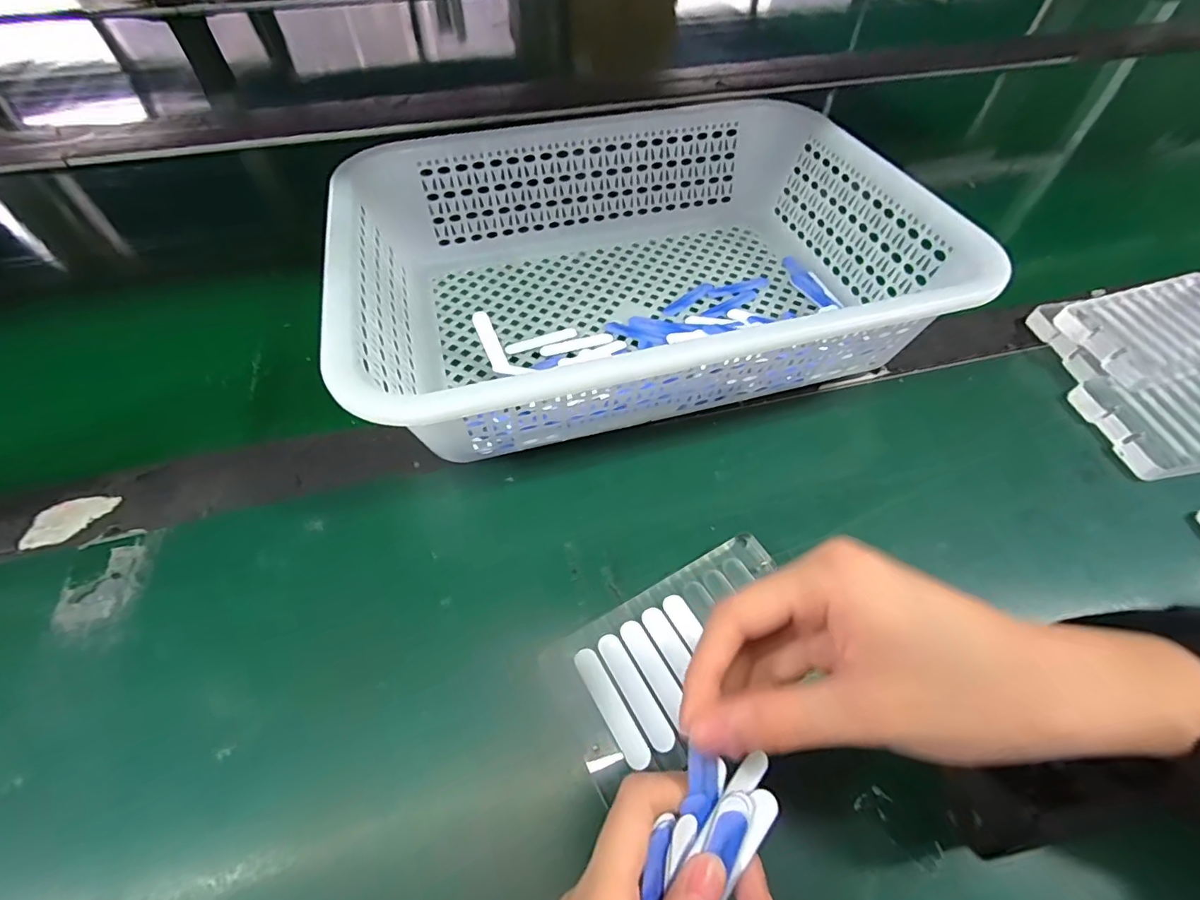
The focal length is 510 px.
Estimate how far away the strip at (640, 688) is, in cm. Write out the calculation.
Opposite edges: (605, 635), (669, 751)
Real size ≈ 5.6 cm
Size in pixels = √((669 - 605)² + (751 - 635)²) = 132 px
Depth = focal length · real size / size in pixels = 510 · 5.6 / 132 = 21.6 cm
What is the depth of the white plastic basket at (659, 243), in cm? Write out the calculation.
Opposite edges: (320, 339), (1007, 252)
Real size ≈ 46.0 cm
Size in pixels = √((1007 - 320)² + (339 - 252)²) = 692 px
Depth = focal length · real size / size in pixels = 510 · 46.0 / 692 = 33.9 cm
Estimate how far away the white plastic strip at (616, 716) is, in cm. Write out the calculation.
Opposite edges: (580, 649), (645, 768)
Real size ≈ 5.7 cm
Size in pixels = √((645 - 580)² + (768 - 649)²) = 136 px
Depth = focal length · real size / size in pixels = 510 · 5.7 / 136 = 21.4 cm
